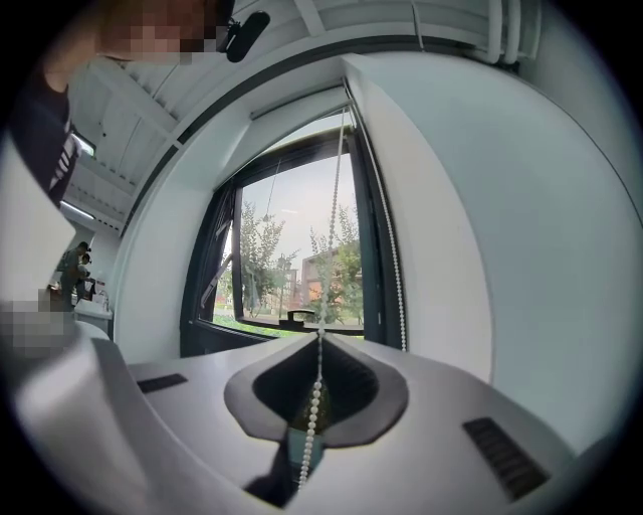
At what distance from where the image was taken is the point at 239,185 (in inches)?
29.98

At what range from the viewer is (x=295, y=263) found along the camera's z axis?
627 millimetres

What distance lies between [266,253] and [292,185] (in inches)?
13.85

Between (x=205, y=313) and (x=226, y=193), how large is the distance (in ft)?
2.01

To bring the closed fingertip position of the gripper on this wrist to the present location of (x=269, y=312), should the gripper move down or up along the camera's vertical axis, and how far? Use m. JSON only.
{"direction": "down", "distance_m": 0.189}

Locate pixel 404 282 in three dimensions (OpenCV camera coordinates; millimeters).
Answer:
(150, 44, 262)

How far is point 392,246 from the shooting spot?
0.29 metres

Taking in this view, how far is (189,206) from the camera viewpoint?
0.54 m

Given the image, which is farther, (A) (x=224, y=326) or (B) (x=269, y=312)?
(B) (x=269, y=312)

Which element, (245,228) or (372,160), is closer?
(372,160)

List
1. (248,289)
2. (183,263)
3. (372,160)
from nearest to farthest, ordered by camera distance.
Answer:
(372,160)
(183,263)
(248,289)

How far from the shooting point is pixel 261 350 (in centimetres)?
7.2

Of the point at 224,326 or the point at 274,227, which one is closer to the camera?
the point at 224,326

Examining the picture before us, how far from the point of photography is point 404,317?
24.6 cm

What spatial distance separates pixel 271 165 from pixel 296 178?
14.1cm

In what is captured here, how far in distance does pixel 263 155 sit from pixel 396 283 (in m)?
0.75

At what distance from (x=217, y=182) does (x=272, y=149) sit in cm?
37.5

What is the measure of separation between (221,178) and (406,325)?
99.5 centimetres

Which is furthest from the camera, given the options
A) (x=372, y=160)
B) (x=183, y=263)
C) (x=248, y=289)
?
(x=248, y=289)

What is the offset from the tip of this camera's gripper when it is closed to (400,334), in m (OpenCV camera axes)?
(0.144, 0.083, 0.133)

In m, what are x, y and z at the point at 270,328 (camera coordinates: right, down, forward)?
(-0.245, 0.320, 0.639)

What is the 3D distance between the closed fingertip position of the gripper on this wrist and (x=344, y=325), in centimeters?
45.2

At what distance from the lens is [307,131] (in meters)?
0.54

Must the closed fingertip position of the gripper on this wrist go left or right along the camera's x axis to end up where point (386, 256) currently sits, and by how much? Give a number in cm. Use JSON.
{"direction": "right", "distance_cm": 13.3}

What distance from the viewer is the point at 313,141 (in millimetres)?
542

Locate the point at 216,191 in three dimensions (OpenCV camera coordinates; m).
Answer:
(-0.576, -0.359, 0.672)

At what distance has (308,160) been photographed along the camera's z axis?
2.041 feet
